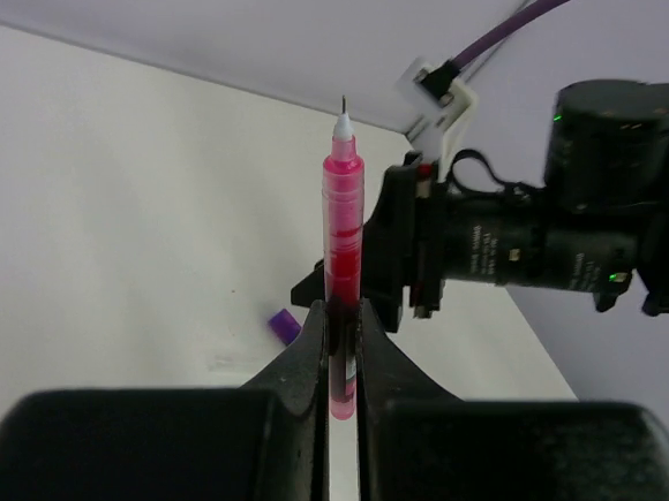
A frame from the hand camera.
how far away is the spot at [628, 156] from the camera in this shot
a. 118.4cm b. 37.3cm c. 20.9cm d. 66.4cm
c
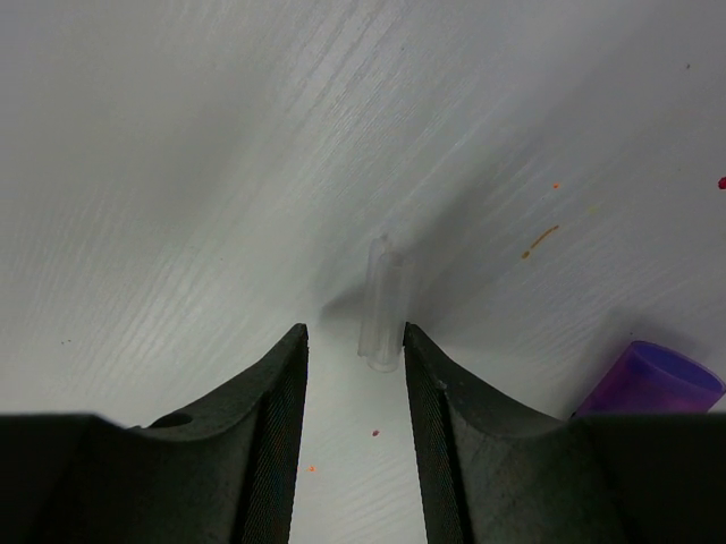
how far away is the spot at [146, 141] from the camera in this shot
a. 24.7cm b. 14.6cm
b
